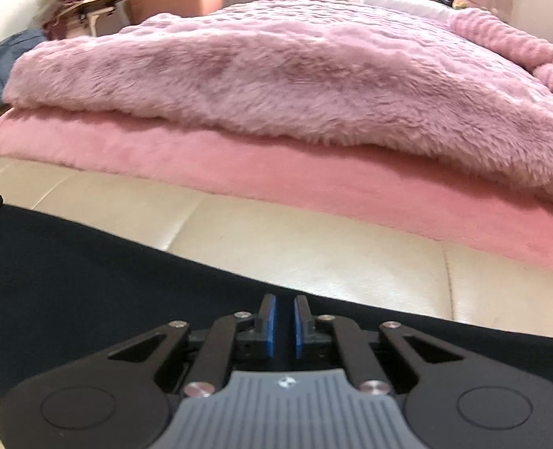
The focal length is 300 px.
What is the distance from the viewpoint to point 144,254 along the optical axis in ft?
0.526

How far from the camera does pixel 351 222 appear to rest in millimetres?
196

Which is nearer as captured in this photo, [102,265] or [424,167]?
[102,265]

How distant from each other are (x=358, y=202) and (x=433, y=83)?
0.114m

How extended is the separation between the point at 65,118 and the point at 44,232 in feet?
0.695

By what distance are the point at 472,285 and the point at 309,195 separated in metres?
0.130

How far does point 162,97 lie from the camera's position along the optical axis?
0.252 meters

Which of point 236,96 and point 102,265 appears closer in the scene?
point 102,265

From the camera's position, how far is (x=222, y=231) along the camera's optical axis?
0.191 metres

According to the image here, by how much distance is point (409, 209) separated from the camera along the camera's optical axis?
0.645 ft

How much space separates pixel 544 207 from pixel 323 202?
0.694 feet

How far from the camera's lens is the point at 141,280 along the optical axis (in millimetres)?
151

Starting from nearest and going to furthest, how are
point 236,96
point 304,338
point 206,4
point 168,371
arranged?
point 168,371 → point 304,338 → point 236,96 → point 206,4

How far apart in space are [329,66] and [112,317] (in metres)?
0.240

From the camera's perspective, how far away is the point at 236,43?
0.237 m

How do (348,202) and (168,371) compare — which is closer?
(168,371)

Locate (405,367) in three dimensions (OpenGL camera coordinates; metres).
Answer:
(0.032, -0.036, -0.063)

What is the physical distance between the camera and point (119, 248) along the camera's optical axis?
6.41 inches

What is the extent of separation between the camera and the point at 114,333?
13.2 centimetres

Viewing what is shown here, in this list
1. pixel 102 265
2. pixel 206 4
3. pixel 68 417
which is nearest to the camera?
pixel 68 417

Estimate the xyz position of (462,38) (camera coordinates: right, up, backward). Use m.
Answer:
(0.857, 0.890, -0.979)

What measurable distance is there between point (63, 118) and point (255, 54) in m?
0.271

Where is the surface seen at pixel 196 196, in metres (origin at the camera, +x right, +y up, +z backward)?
(-0.060, 0.021, -0.215)
